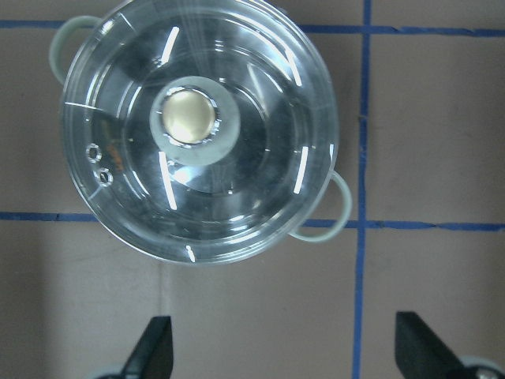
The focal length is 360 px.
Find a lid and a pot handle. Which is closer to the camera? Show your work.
Lid: at (199, 112), depth ≈ 26.0 cm
Pot handle: at (81, 21), depth ≈ 39.0 cm
Depths: 26.0 < 39.0
Closer: lid
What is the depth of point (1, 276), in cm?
45.9
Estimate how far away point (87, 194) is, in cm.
32.7
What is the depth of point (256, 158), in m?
0.41
